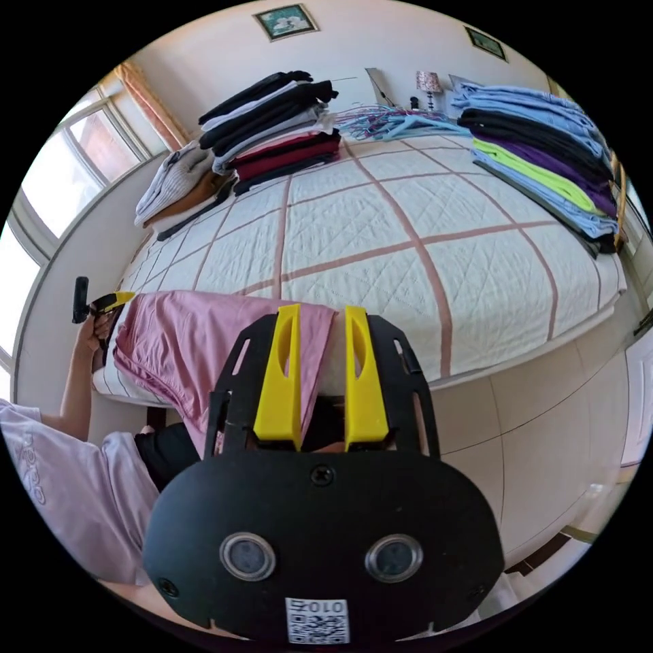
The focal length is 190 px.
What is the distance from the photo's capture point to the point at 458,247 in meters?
0.19

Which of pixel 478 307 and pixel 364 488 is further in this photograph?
pixel 478 307

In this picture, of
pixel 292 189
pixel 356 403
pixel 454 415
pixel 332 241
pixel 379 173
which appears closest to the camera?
pixel 356 403

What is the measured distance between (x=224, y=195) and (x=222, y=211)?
0.13 meters

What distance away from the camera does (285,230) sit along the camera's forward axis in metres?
0.29

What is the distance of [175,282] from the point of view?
0.35 m

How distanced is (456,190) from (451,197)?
0.04 metres

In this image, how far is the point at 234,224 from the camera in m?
0.37

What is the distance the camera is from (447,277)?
18.6 centimetres

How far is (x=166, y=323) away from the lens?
27.2 centimetres

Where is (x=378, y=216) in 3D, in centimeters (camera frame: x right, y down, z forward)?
(7.7, -17.6, 24.6)

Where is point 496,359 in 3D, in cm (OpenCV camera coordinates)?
(22.5, 3.2, 19.2)

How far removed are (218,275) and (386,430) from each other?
0.34m

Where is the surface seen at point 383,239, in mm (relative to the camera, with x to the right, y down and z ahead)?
(74, -125, 226)

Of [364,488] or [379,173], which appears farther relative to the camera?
[379,173]

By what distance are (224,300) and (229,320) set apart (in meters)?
0.04

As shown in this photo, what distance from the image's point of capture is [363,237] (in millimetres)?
236

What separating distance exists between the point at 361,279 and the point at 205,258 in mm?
341

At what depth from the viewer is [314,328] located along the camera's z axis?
0.20 meters

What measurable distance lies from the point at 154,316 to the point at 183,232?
0.42 meters

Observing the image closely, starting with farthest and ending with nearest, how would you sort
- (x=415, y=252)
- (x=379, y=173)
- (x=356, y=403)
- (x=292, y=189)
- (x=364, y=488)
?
(x=292, y=189) → (x=379, y=173) → (x=415, y=252) → (x=356, y=403) → (x=364, y=488)

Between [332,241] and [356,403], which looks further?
[332,241]

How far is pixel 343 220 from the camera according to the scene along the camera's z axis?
0.26 m
